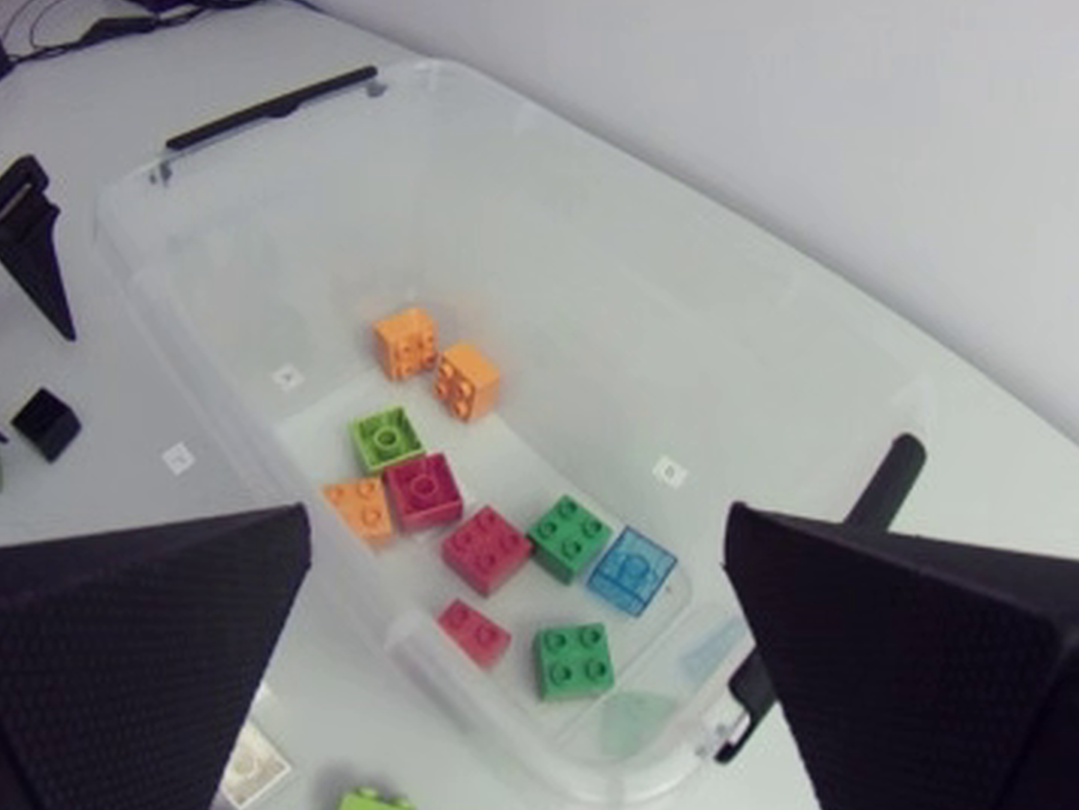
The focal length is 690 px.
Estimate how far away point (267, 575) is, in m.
0.085
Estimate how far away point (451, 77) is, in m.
0.314
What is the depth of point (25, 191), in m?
0.288
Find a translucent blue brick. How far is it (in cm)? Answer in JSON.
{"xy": [630, 575], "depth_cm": 31.7}
